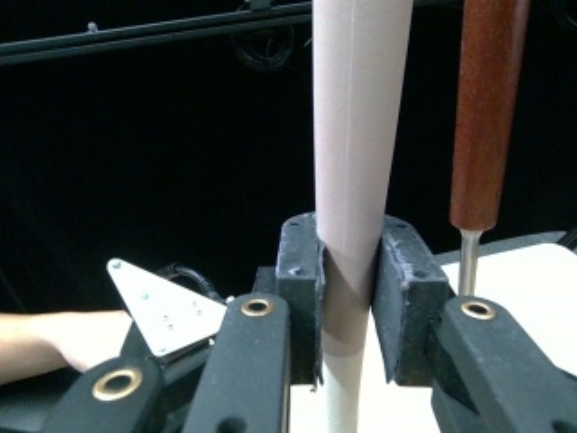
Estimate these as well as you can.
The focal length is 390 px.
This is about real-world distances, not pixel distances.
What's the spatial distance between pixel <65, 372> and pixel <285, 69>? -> Around 79.8 cm.
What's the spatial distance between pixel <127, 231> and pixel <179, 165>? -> Around 26.7 cm.
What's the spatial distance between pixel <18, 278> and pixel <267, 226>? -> Around 77.4 cm.
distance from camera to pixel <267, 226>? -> Around 117.9 cm.
